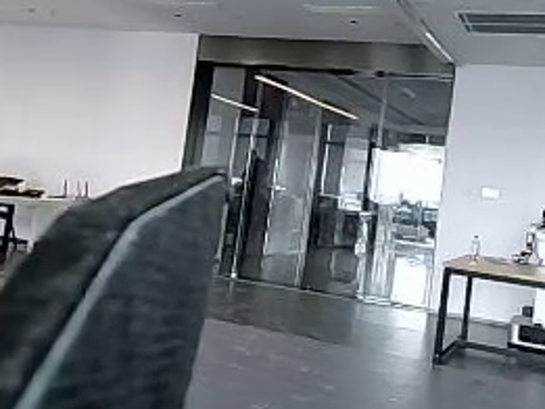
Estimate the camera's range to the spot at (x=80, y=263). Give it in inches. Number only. 2.7
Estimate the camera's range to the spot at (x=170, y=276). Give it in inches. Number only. 3.1
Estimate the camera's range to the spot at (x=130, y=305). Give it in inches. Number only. 2.8
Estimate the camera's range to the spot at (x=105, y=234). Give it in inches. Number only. 2.8
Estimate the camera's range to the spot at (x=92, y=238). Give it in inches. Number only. 2.8
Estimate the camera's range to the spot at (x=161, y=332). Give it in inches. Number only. 3.0
